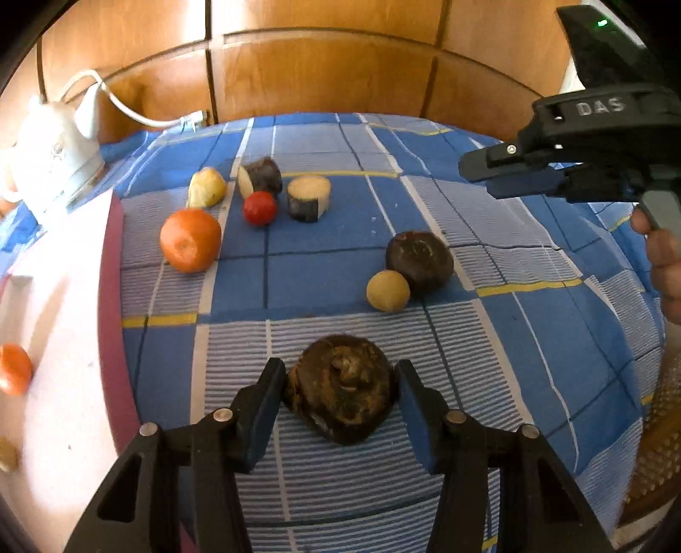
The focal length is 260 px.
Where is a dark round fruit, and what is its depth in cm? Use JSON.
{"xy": [419, 255], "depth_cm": 15.2}
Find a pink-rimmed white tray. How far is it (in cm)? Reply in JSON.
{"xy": [113, 297], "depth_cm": 12.0}
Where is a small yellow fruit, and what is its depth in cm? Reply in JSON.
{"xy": [389, 291], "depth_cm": 13.9}
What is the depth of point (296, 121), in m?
0.324
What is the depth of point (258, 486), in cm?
8.9
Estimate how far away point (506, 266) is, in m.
0.186
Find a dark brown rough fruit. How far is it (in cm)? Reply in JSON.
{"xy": [340, 387], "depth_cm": 9.7}
